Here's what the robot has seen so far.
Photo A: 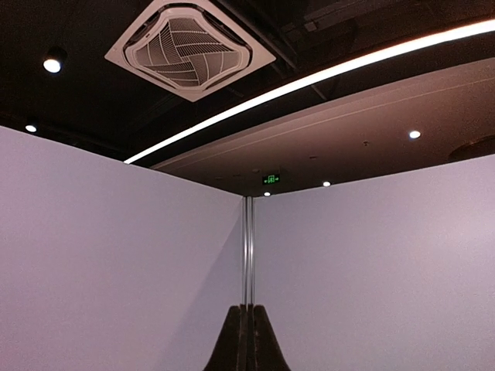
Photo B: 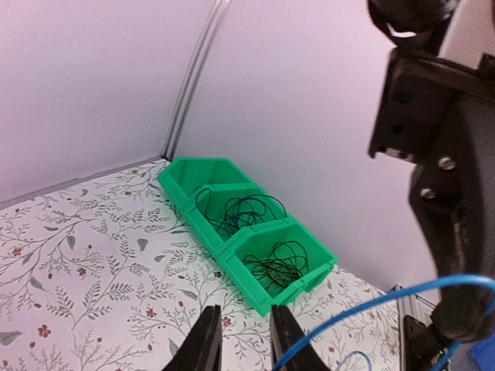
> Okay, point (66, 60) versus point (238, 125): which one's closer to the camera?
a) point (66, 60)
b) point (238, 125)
a
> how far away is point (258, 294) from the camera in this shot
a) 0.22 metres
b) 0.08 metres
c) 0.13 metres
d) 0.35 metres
d
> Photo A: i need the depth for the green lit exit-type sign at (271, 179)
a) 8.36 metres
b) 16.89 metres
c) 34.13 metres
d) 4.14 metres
d
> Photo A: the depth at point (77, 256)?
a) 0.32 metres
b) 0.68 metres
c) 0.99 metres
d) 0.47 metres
d
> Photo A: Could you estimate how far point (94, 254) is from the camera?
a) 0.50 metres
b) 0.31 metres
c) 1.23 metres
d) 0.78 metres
a
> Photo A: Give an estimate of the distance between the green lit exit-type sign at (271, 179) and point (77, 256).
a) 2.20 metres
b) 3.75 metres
b
